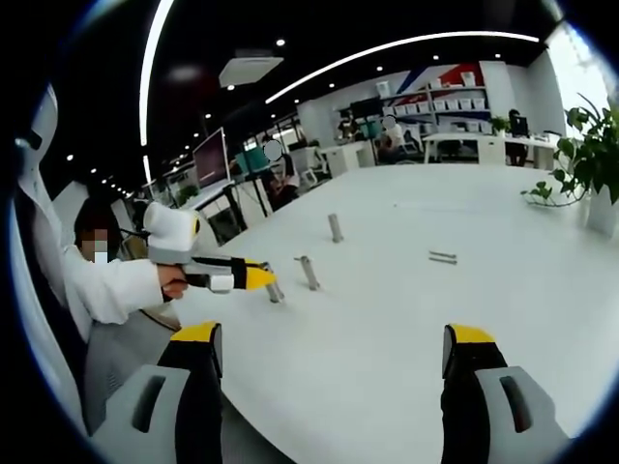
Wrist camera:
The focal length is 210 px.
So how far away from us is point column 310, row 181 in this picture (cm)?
284.9 centimetres
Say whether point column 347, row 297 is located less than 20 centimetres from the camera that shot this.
No
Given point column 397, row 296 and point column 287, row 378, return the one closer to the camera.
Point column 287, row 378
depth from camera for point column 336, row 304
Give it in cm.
29.7 centimetres
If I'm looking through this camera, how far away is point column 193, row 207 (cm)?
62.3 centimetres
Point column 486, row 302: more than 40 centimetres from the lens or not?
No
